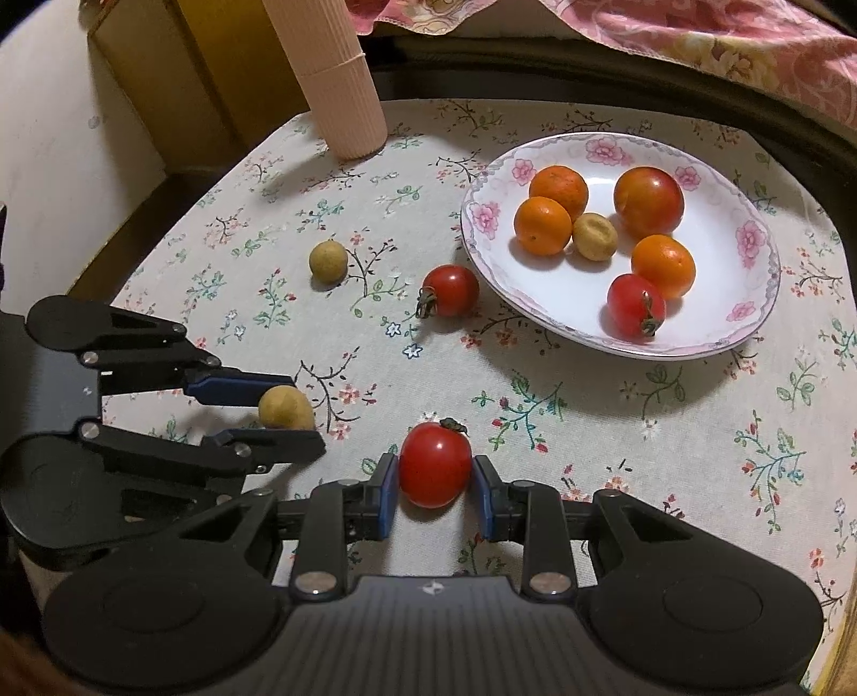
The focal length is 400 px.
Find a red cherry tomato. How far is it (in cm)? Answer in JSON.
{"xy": [436, 464], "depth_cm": 13.5}
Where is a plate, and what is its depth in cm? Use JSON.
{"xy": [760, 279], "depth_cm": 15.0}
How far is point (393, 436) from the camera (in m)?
0.19
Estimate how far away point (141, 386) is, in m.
0.14
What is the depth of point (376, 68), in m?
0.31
